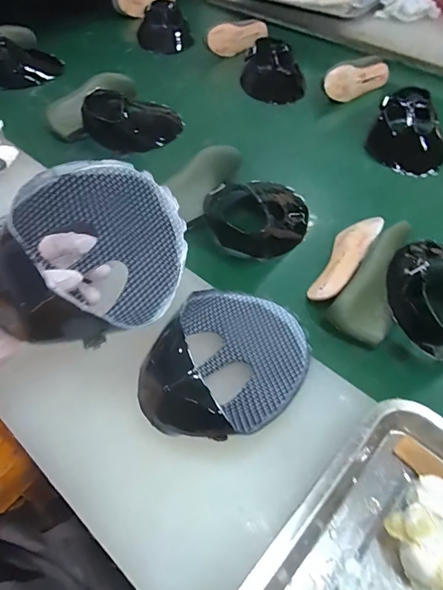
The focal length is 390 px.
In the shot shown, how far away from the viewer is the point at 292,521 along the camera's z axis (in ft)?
0.968

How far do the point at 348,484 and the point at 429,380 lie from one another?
183mm

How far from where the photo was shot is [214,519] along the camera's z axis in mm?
312

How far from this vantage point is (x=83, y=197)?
0.332 metres

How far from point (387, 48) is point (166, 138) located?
62.9 cm

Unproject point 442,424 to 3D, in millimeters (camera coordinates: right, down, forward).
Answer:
(192, 112, 339)

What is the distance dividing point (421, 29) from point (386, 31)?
0.087m

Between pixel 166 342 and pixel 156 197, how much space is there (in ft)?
0.464

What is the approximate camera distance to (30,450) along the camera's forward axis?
0.340 metres

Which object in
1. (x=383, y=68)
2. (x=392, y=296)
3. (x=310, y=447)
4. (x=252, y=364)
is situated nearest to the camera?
(x=310, y=447)

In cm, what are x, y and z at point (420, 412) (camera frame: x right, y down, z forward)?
(17.4, 10.3, 34.3)

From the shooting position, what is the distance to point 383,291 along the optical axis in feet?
1.504

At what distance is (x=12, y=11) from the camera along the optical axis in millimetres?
912

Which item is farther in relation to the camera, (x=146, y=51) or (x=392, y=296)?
(x=146, y=51)

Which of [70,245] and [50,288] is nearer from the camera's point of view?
[50,288]

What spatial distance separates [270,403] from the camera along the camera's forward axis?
0.345m

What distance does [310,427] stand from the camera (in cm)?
35.3

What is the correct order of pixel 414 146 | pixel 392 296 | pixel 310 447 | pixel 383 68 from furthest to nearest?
1. pixel 383 68
2. pixel 414 146
3. pixel 392 296
4. pixel 310 447

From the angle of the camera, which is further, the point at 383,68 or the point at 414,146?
the point at 383,68

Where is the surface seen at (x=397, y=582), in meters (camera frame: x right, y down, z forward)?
(0.128, 0.209, 0.284)

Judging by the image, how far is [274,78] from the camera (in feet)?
2.718

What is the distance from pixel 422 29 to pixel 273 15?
0.371 metres
